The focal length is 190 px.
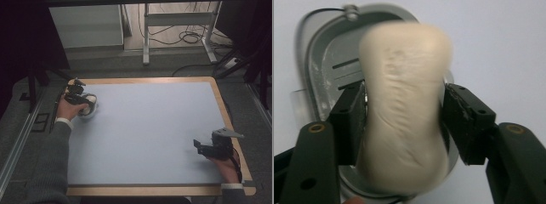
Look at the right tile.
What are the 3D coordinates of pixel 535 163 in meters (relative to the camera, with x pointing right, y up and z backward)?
(0.038, -0.019, -0.060)

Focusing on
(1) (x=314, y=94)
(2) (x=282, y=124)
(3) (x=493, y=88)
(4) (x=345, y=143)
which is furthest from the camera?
(3) (x=493, y=88)

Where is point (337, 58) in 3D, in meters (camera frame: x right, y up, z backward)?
(-0.041, 0.025, -0.100)

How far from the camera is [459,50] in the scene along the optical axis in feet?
0.579

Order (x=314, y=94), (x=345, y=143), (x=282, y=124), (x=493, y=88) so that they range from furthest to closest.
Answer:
(x=493, y=88) > (x=282, y=124) > (x=314, y=94) > (x=345, y=143)

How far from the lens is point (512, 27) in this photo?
19.0 cm

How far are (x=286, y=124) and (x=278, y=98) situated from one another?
23 mm

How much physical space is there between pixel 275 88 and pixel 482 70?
183 mm

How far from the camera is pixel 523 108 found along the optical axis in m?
0.179

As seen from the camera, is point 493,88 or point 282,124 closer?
point 282,124

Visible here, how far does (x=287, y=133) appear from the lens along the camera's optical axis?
140mm

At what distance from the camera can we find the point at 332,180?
50mm

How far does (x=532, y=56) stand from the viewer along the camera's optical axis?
0.189 m

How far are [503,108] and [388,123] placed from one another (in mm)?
133

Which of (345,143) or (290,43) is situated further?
(290,43)

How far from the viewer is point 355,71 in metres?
0.101

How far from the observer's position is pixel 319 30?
0.323ft

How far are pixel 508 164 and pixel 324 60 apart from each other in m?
0.098

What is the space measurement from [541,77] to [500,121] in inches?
2.42

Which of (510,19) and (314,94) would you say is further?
(510,19)

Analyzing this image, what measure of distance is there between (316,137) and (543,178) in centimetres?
7.3

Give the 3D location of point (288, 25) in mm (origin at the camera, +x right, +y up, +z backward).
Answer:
(-106, 67, -152)

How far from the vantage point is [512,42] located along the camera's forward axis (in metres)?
0.187
